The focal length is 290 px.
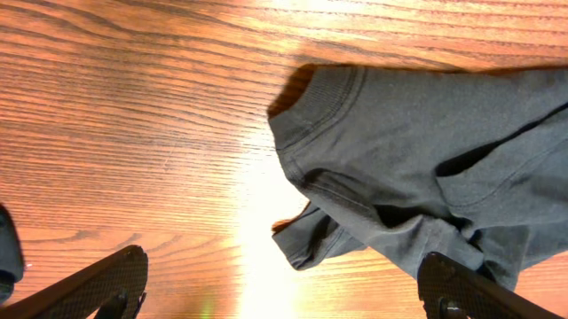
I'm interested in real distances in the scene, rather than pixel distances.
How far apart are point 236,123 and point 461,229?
0.184 metres

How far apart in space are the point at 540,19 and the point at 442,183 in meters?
0.106

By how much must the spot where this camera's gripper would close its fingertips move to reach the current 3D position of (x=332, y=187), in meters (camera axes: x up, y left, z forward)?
(0.016, -0.032, 0.098)

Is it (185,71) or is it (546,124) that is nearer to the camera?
(185,71)

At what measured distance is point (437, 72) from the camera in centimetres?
16.7

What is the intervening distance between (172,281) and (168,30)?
0.708 feet

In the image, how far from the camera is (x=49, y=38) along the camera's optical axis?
137mm

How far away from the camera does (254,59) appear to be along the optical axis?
0.152 meters

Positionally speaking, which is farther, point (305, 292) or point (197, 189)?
point (305, 292)

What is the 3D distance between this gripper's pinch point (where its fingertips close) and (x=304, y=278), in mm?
202

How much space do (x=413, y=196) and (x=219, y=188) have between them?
5.34 inches

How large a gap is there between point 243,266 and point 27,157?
0.575ft

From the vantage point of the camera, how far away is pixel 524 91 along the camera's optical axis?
0.546ft

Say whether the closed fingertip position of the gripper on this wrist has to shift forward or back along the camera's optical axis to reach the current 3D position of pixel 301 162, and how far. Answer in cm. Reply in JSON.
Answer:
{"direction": "forward", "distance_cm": 9.3}

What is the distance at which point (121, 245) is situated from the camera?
225 mm

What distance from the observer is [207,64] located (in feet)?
0.497

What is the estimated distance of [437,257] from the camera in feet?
0.282

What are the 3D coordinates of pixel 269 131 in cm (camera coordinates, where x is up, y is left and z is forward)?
(1.8, 1.0, 17.9)

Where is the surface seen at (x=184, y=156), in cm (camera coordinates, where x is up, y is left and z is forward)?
(0.3, 6.5, 18.4)

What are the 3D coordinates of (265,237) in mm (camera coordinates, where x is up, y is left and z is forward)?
(-64, 16, 238)

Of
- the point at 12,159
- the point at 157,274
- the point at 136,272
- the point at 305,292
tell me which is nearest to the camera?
the point at 136,272

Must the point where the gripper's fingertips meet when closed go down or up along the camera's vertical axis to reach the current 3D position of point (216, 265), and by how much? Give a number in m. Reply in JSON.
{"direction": "down", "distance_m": 0.059}

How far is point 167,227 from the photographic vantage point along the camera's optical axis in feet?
0.719

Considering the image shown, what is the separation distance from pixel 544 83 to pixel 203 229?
24.4 cm

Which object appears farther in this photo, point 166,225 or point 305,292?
point 305,292

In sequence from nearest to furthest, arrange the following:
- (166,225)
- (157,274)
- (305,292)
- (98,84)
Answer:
(98,84)
(166,225)
(157,274)
(305,292)

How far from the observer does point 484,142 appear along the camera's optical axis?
18.3cm
